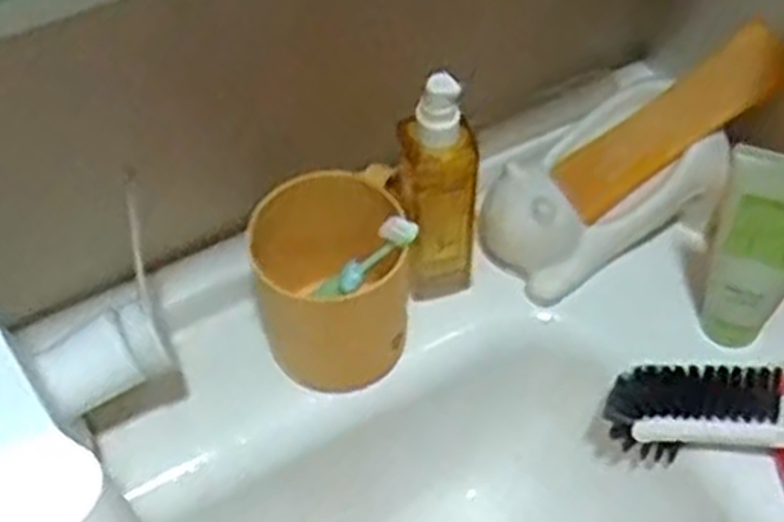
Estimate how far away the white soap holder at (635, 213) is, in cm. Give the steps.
Endpoints: (508, 271), (724, 133)
Real span ≈ 15.9 cm
Apparent span = √((724 - 508)² + (271 - 133)²) = 256 px
Focal length ≈ 1050 px
Distance from the camera = focal length · real span / apparent span = 1050 · 15.9 / 256 = 65.2 cm
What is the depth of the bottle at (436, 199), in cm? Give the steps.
Endpoints: (436, 71), (436, 298)
Real span ≈ 12.7 cm
Apparent span = 298 - 71 = 227 px
Distance from the camera = focal length · real span / apparent span = 1050 · 12.7 / 227 = 58.7 cm
